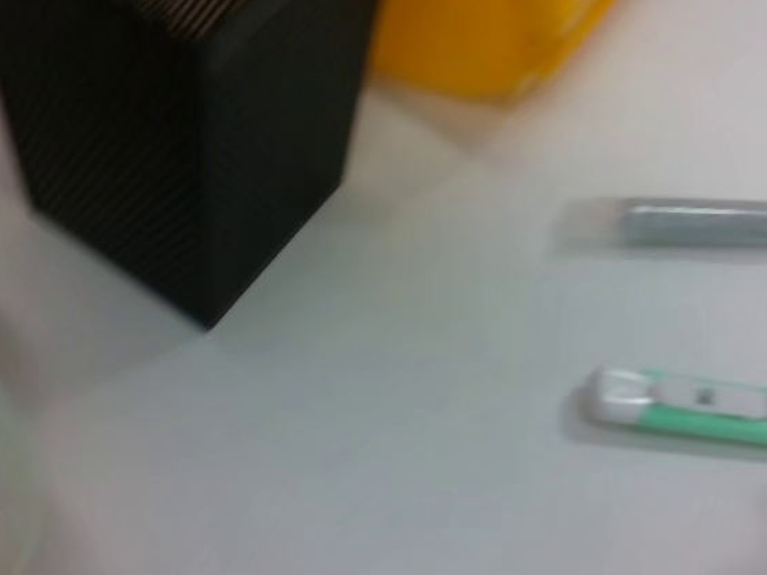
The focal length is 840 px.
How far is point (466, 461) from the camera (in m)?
0.24
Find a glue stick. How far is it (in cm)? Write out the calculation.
Location: (700, 222)
Opposite edges: (693, 244), (695, 200)
Size in pixels = √((695 − 693)² + (244 − 200)²) = 44 px
True size ≈ 1.6 cm
Distance = focal length × true size ÷ size in pixels = 840 × 1.6 ÷ 44 = 30.5 cm
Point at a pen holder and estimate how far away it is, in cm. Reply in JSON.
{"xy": [200, 133], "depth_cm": 17.7}
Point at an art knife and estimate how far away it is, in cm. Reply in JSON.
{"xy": [676, 408], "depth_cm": 24.6}
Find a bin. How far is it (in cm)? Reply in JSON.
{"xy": [504, 24], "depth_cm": 24.8}
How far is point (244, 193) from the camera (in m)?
0.21
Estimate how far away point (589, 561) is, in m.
0.23
